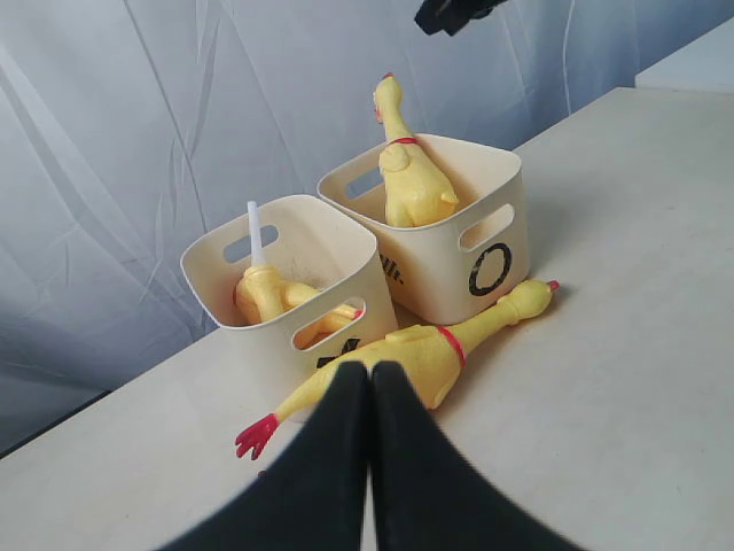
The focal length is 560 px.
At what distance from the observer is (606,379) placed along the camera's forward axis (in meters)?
0.53

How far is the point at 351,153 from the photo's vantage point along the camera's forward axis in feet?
3.15

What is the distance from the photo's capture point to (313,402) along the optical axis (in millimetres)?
536

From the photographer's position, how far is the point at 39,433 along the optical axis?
1.00 meters

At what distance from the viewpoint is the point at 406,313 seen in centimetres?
68.1

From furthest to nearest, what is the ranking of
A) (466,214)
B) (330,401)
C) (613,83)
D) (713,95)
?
(613,83), (713,95), (466,214), (330,401)

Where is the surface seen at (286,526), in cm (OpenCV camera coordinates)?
(-0.9, 3.0, 6.2)

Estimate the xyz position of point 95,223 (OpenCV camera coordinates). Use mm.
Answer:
(-380, -37, 802)

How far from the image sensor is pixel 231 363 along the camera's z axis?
71.4 cm

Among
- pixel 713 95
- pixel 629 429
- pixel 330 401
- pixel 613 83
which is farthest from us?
pixel 613 83

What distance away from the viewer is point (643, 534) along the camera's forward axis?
0.41 meters

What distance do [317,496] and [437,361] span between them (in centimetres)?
47.7

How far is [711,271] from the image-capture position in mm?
602

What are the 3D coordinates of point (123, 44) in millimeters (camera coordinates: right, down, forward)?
(-313, -265, 735)

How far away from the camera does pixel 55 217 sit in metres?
0.78

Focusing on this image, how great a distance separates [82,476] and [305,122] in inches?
22.44

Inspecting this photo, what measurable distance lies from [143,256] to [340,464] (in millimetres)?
842

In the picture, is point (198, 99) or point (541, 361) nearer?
point (541, 361)

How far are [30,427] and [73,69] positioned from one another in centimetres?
64.4

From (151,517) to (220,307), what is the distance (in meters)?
0.22

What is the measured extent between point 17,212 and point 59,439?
0.30 meters

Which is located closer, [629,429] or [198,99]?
[629,429]
